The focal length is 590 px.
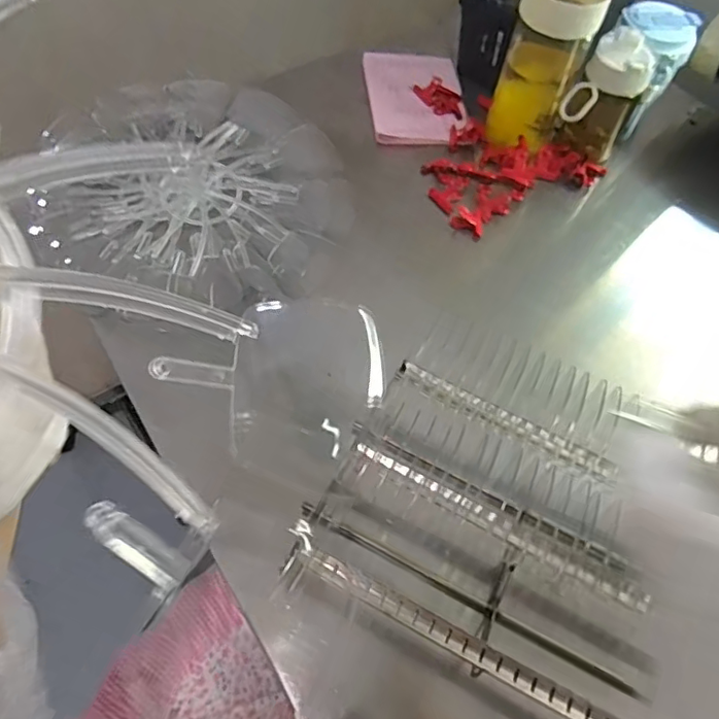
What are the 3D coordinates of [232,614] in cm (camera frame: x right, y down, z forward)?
(-10.7, 21.4, 49.8)

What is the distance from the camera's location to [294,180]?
2.157 feet

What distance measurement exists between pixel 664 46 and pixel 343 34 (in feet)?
3.613

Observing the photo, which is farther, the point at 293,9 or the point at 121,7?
the point at 293,9

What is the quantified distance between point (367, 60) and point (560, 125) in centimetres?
27.2

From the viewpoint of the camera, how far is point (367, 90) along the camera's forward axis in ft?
2.562

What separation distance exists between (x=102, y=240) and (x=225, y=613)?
390 mm

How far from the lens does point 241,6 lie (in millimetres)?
1396

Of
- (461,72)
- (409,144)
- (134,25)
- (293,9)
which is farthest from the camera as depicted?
(293,9)

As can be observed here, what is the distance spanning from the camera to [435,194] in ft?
2.272

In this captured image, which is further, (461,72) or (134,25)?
(134,25)

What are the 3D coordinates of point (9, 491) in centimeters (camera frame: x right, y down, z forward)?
(-10.4, 3.9, 17.6)

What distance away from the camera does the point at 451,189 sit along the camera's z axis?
699 mm

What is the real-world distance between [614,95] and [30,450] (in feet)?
2.362

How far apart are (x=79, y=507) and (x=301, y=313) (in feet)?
0.937

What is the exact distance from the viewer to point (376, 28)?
1.594 metres

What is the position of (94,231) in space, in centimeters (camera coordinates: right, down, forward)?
(-27.6, -13.4, 61.7)

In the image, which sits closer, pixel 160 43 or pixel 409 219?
pixel 409 219

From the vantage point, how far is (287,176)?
0.660 metres

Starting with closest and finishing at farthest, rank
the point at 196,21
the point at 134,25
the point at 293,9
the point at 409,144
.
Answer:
the point at 409,144
the point at 134,25
the point at 196,21
the point at 293,9

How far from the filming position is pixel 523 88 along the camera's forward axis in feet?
2.317

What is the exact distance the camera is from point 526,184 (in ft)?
2.307

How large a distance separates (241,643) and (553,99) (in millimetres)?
668
